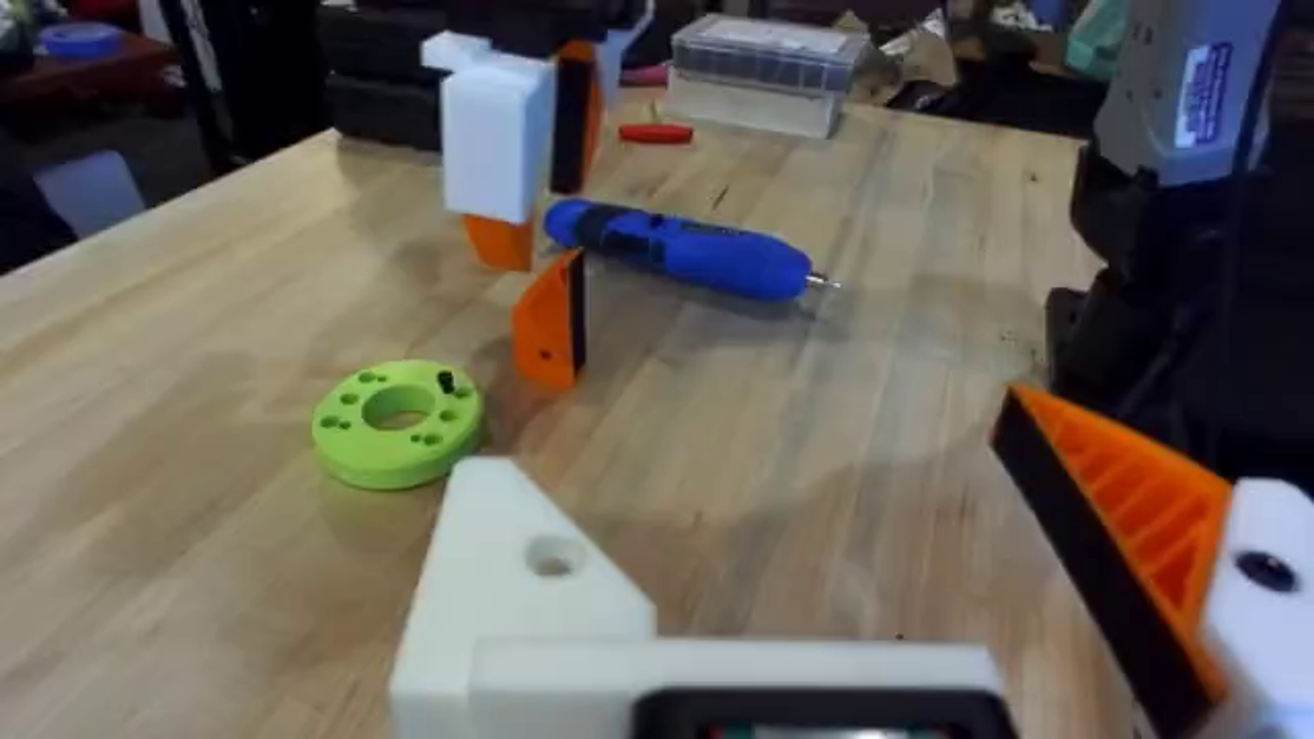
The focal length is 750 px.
how long is the blue screwdriver Answer: ~227 millimetres.
Is the blue screwdriver more than 60 millimetres wide, edge to edge? Answer: No.
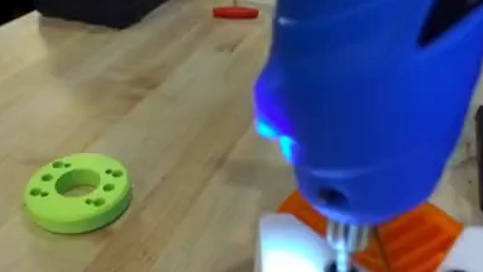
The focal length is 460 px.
Is the lime-green round disc more than 100 millimetres wide, edge to edge? Answer: No.
